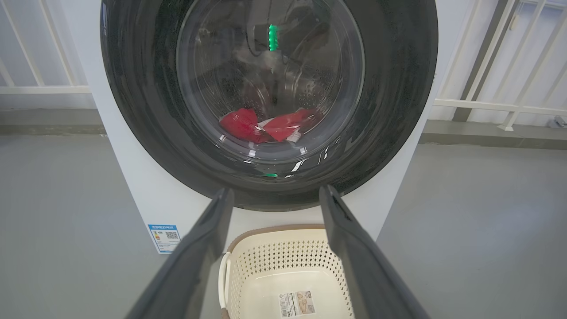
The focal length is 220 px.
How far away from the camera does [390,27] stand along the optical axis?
279mm

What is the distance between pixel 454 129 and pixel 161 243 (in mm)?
1503

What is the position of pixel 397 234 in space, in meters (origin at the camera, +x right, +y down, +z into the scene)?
(0.352, 0.242, 0.655)

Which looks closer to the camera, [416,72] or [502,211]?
[416,72]

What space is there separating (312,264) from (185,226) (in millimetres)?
321

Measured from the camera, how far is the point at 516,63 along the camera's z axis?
1013mm

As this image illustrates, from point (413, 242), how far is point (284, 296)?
0.42 m

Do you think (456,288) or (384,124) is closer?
(384,124)

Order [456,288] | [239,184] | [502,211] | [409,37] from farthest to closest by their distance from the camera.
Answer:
[502,211] → [456,288] → [239,184] → [409,37]

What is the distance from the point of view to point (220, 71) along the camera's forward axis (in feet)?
1.25

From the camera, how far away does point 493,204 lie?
78.2 centimetres

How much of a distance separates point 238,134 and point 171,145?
13.5 centimetres

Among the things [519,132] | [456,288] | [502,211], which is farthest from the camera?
[519,132]

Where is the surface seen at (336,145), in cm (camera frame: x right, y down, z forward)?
(9.5, -1.7, 38.2)

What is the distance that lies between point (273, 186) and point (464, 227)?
698 mm

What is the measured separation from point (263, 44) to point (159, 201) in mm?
379

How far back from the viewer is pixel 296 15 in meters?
0.32

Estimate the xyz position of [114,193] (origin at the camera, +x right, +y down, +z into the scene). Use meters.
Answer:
(-0.597, 0.133, 0.749)

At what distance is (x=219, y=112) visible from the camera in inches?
17.11

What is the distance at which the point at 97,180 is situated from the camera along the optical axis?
79.6 cm

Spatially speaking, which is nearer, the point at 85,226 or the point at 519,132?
the point at 85,226

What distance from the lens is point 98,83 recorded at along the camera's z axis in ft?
1.05

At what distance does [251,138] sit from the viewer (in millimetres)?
462
